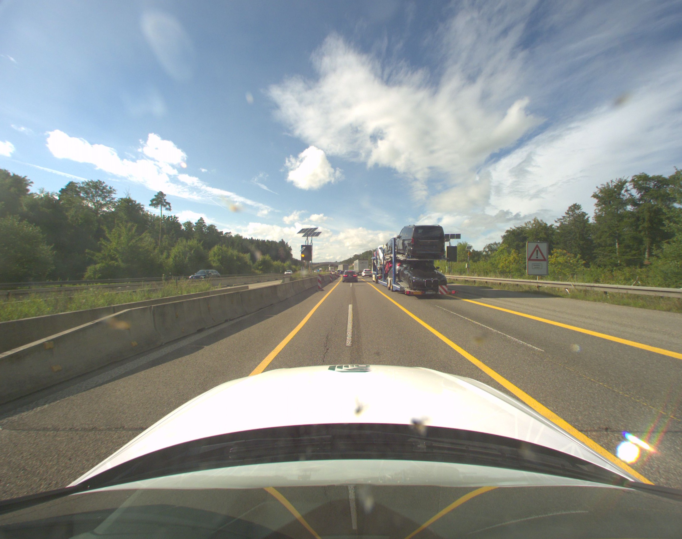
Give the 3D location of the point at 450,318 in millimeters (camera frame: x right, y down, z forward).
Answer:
(3155, 1507, 7727)

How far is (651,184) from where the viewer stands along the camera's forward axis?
177 ft

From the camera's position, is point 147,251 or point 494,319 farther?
point 147,251

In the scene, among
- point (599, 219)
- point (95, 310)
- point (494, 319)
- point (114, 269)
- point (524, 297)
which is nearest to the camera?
point (95, 310)

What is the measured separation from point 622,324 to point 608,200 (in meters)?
76.3

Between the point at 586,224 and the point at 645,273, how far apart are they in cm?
7920

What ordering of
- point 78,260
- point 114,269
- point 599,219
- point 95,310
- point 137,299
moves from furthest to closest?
point 599,219 → point 78,260 → point 114,269 → point 137,299 → point 95,310

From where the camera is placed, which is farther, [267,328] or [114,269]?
[114,269]

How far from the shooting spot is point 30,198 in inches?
1602

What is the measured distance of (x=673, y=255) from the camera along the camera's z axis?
60.7 ft

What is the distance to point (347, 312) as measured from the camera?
9086mm

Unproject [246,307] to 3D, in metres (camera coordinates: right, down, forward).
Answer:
(-3.50, 1.38, 8.96)

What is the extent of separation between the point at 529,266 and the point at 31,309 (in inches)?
780

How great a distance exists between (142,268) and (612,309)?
4040 centimetres

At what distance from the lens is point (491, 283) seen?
20145 millimetres

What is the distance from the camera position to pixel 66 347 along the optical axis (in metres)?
3.81

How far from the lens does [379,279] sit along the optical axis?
2671 cm

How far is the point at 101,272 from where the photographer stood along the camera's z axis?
27.8 m

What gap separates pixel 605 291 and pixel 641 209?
65452 millimetres

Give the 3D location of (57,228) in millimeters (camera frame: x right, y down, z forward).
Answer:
(-49525, -6661, 43795)

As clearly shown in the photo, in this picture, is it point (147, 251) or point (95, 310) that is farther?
point (147, 251)

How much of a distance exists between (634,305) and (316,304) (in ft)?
39.8

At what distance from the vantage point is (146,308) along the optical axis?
526 cm
